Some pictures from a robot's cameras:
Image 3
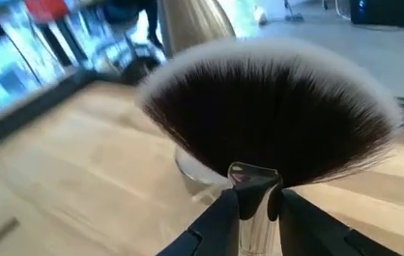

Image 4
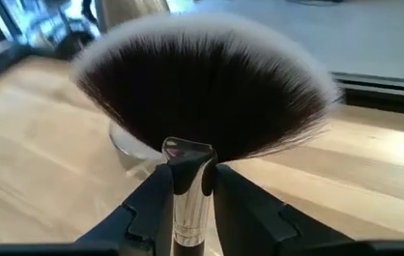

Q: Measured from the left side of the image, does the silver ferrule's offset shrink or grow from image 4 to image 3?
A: Grow.
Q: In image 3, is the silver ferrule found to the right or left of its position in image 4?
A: Right.
